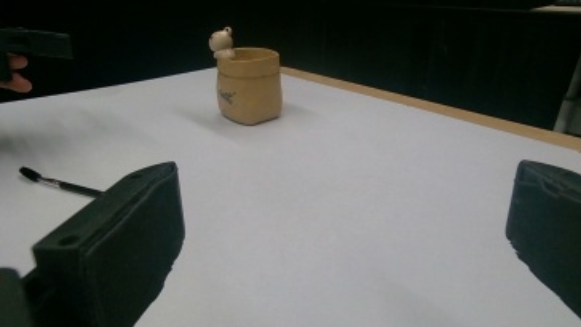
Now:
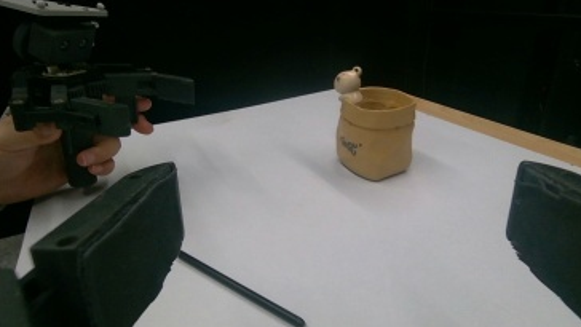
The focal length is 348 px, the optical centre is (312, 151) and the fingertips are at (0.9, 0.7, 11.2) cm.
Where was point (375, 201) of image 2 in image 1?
[251, 139]
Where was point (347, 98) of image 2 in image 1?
[221, 54]
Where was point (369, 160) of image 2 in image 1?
[243, 106]
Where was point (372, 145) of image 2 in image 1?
[244, 93]
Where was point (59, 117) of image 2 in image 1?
out of view
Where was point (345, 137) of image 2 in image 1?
[222, 89]
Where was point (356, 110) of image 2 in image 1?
[228, 63]
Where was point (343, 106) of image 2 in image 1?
[219, 62]
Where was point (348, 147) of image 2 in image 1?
[226, 98]
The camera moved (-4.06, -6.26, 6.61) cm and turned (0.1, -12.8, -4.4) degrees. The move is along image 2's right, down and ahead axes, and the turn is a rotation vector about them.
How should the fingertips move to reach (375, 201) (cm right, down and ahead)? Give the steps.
Match in image 1: (251, 139)
Lens distortion: small
Corrected for the turn = (251, 139) rotated by (-0.1, 12.8, 4.4) degrees = (330, 138)
Parallax in y = 138 - 201 = -63 px
Pixels from centre = 138 - 151 = -13 px
Depth = (focal length · move down - pixels from centre · move ahead) / parallax = (348 · (-6.26) - (-13) · 6.61) / (-63) = (-2178.48 - (-85.93)) / (-63) = -2092.55 / (-63) = 33.2 cm
Right of the camera = (x - centre x) · depth / focal length = (375 - 312) · 33.2 / 348 = 6.0 cm
Down from the camera = (y - centre y) · depth / focal length = (201 - 151) · 33.2 / 348 = 4.8 cm
Offset = (right, down, depth) - fingertips = (6.0, 4.8, 33.2) - (0.9, 0.7, 11.2) = (5.1, 4.1, 22.0) cm
Would closing now pinch that exact spot? no
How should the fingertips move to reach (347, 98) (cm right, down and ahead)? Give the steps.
Match in image 1: (221, 54)
Lens distortion: small
Corrected for the turn = (221, 54) rotated by (-0.1, 12.8, 4.4) degrees = (308, 54)
Parallax in y = 54 - 98 = -44 px
Pixels from centre = 54 - 151 = -97 px
Depth = (focal length · move down - pixels from centre · move ahead) / parallax = (348 · (-6.26) - (-97) · 6.61) / (-44) = (-2178.48 - (-641.17)) / (-44) = -1537.31 / (-44) = 34.9 cm
Right of the camera = (x - centre x) · depth / focal length = (347 - 312) · 34.9 / 348 = 3.5 cm
Down from the camera = (y - centre y) · depth / focal length = (98 - 151) · 34.9 / 348 = -5.3 cm
Offset = (right, down, depth) - fingertips = (3.5, -5.3, 34.9) - (0.9, 0.7, 11.2) = (2.6, -6.0, 23.7) cm
Would closing now pinch that exact spot? no
